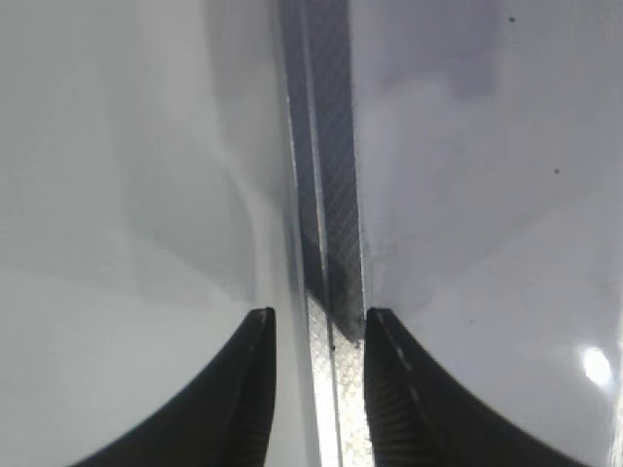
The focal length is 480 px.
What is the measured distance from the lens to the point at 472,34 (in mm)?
121

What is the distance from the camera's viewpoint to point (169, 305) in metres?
0.128

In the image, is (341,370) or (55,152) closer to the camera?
(55,152)

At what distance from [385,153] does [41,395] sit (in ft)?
0.367

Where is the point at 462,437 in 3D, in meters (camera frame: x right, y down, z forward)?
(0.021, 0.031, 0.067)

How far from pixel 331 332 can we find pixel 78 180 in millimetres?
76

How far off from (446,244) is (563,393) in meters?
0.068

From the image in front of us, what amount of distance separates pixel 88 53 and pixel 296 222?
0.207 ft

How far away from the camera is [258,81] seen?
0.117 m

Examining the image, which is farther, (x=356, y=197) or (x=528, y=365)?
(x=528, y=365)

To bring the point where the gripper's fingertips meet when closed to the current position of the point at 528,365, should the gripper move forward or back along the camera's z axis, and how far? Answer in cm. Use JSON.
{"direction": "forward", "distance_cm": 2.9}

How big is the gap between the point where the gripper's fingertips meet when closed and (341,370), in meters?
0.022

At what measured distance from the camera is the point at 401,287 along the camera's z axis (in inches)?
5.34

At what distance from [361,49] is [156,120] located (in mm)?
53

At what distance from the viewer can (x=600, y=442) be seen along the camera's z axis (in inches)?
6.40

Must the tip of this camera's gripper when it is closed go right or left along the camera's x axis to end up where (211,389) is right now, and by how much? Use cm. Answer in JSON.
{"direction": "left", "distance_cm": 1.9}

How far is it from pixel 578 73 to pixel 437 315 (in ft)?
0.249

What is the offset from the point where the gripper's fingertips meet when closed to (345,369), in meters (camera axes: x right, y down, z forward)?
(0.007, 0.012, 0.017)

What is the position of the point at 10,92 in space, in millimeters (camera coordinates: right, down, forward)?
(-68, -28, 109)

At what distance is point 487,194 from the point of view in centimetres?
13.2

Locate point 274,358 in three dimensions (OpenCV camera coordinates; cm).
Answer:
(-0.9, 3.2, 11.0)

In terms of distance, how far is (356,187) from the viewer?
4.96 inches

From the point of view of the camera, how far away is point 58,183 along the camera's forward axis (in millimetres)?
116

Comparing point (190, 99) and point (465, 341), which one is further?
point (465, 341)

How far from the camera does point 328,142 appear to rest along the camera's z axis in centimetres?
12.3
